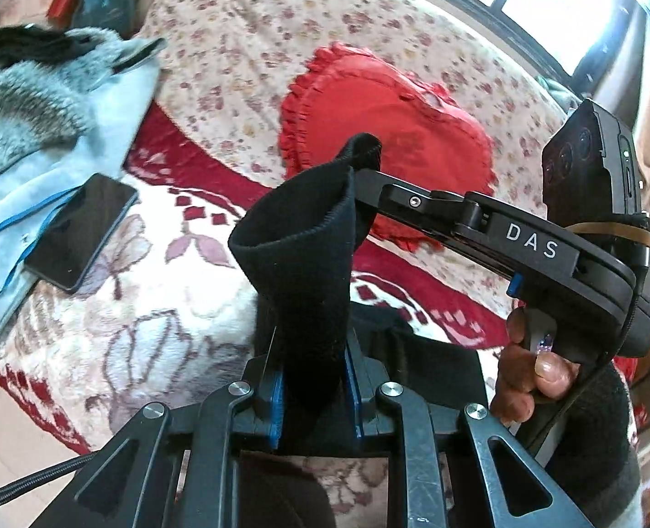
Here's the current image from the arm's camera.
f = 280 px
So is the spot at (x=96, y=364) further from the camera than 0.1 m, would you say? Yes.
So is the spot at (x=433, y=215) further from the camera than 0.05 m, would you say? Yes.
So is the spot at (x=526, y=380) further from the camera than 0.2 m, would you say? No.
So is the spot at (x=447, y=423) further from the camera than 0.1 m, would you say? No.
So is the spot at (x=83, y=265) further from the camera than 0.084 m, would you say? Yes.
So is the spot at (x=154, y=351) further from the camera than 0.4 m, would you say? No.
